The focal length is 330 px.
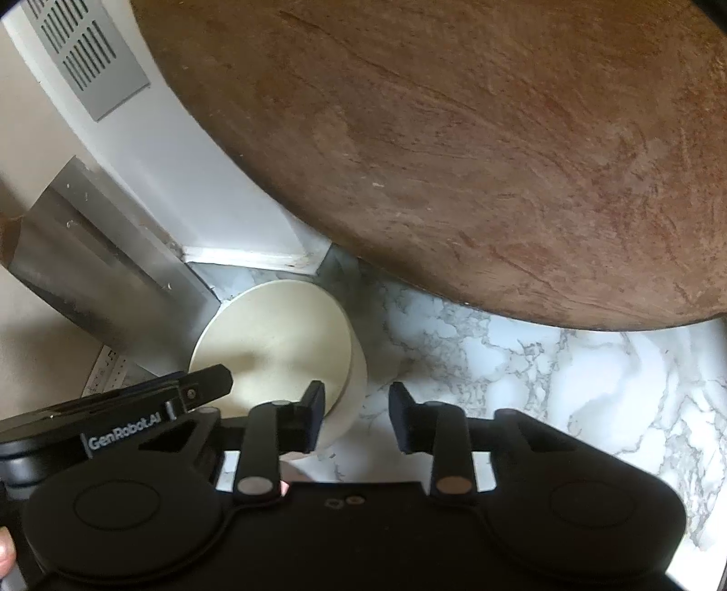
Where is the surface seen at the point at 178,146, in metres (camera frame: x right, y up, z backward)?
(-0.101, 0.093, -0.158)

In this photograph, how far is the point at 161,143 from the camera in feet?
0.518

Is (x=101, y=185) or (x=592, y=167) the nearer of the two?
(x=592, y=167)

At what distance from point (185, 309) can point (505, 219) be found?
0.843ft

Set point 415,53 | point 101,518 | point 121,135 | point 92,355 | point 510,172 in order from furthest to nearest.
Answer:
1. point 92,355
2. point 121,135
3. point 510,172
4. point 415,53
5. point 101,518

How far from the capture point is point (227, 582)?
0.109 ft

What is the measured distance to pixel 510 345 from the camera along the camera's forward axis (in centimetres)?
20.7

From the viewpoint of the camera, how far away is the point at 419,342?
22.8 cm

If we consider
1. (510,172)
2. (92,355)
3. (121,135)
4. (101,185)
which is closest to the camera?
(510,172)

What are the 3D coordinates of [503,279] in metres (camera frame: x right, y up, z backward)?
(0.078, 0.016, -0.168)

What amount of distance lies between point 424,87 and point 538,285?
12.3cm

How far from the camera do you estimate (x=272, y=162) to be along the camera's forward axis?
0.129 m

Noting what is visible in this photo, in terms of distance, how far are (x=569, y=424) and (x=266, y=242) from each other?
22.9cm

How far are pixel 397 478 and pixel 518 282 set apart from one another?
0.437ft

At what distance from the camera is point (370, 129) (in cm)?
10.7

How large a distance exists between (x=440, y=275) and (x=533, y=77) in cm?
11.8

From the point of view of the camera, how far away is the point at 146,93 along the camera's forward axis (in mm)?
124

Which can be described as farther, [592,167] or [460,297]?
[460,297]

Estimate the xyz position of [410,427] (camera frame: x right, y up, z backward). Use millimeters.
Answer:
(17, -36, -97)

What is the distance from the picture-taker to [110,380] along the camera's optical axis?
219 mm

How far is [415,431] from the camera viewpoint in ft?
0.318

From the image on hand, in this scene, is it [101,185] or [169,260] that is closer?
[101,185]

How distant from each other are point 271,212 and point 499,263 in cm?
13.1
